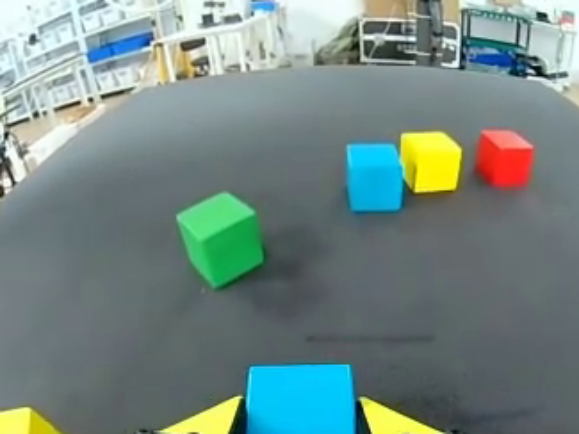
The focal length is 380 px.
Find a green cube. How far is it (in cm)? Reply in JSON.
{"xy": [221, 225], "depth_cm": 16.6}
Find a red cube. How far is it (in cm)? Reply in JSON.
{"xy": [503, 150], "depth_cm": 21.5}
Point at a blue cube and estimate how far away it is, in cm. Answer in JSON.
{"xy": [300, 404], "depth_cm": 9.3}
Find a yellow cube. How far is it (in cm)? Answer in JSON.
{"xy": [432, 155], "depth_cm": 21.4}
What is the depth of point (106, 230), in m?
0.23
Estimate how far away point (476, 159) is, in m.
0.26
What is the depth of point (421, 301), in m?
0.16
